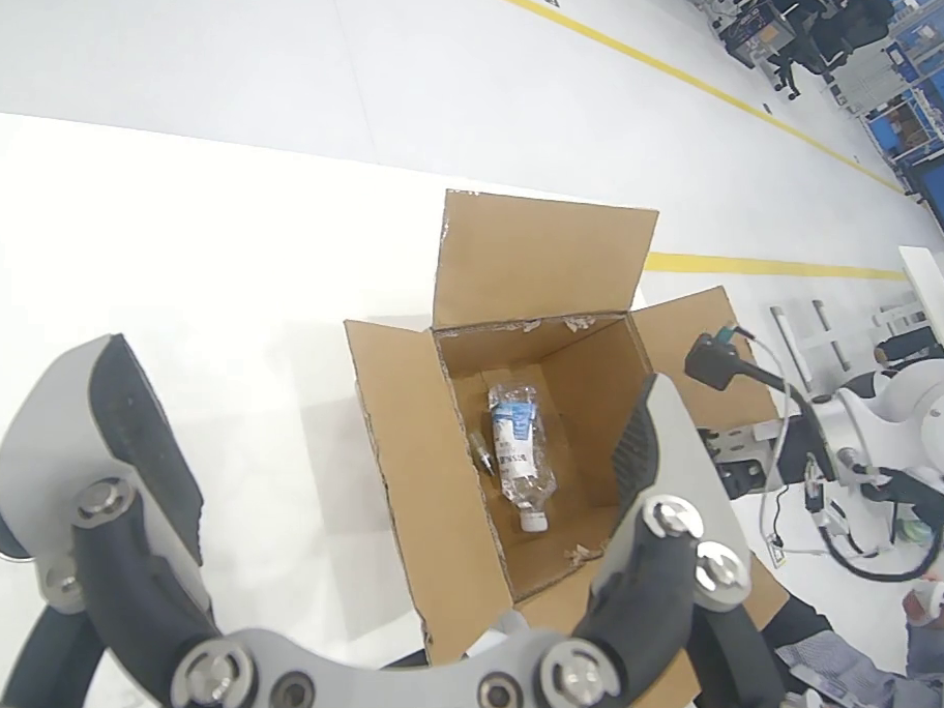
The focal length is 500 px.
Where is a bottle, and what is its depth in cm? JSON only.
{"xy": [518, 429], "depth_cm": 59.1}
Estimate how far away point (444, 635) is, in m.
0.298
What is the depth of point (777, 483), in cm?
40.7
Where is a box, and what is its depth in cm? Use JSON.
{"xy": [536, 281], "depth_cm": 48.5}
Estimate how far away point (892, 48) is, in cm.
535.8
